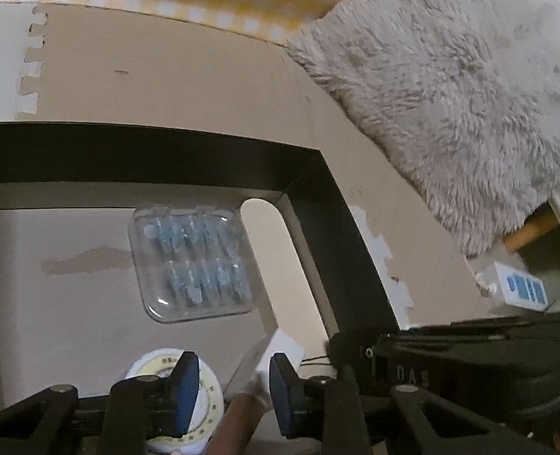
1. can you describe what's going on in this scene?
a dark gripper is reaching over an open box that holds a clear plastic pack, a flat pale stick, a round white item and a small white block-like piece. outside the box there's a tan surface with something fluffy and grey on it.
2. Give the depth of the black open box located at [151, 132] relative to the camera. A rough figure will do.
0.20 m
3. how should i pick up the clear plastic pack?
grip it gently by its edges
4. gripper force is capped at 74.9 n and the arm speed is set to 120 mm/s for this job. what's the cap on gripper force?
the gripper force is capped at 74.9 n.
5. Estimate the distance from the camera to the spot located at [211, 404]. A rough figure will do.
0.18 m
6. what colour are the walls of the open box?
black
